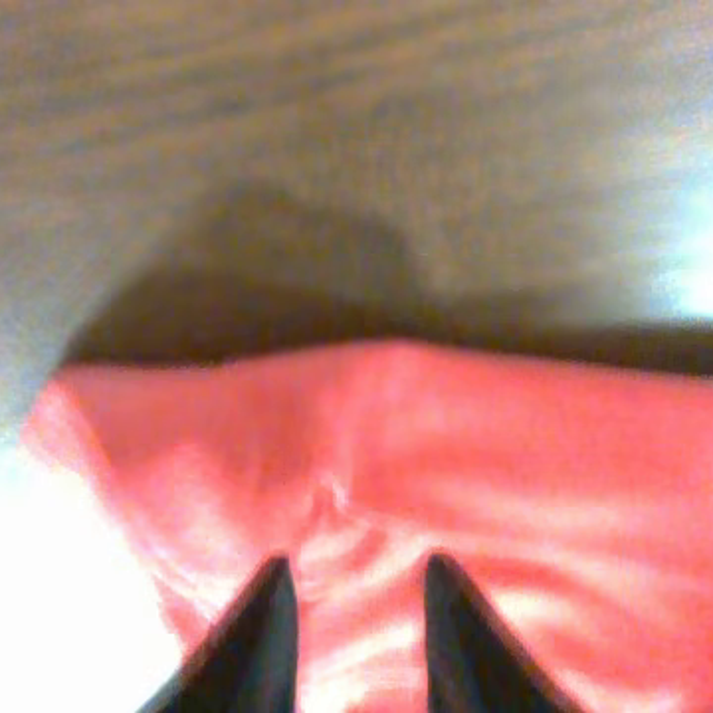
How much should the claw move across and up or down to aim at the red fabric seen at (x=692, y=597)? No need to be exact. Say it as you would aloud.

Ninety-six millimetres to the right, then seventy-two millimetres down.

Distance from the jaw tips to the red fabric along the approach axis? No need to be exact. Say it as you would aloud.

Sixty-five millimetres.

